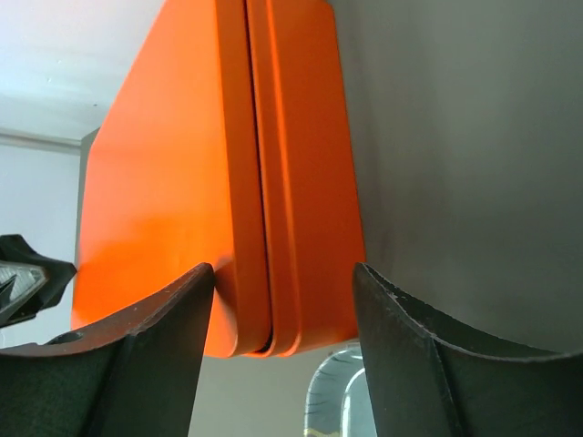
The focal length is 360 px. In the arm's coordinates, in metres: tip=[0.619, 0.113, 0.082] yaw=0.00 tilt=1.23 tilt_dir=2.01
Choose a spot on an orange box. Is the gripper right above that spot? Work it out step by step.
Orange box: at (219, 166)
Where the gripper would land: (282, 269)
Gap right in the picture ~ -0.010 m
Gap up in the picture ~ 0.041 m
Picture right, in the arm's axes = (cos(yaw), sin(yaw)) = (cos(0.00), sin(0.00)) = (1.000, 0.000)
Picture up, in the arm's axes = (-sin(yaw), cos(yaw)) = (0.000, 1.000)
Move = gap right * picture right + gap up * picture up = -0.010 * (1.000, 0.000) + 0.041 * (0.000, 1.000) = (-0.010, 0.041) m
Target = tip + move = (0.619, 0.113) + (-0.010, 0.041) = (0.609, 0.154) m
Length of the move = sqrt((-0.010)**2 + 0.041**2) = 0.042 m
Lined up (within 0.02 m)? 0.042 >= 0.02, so no
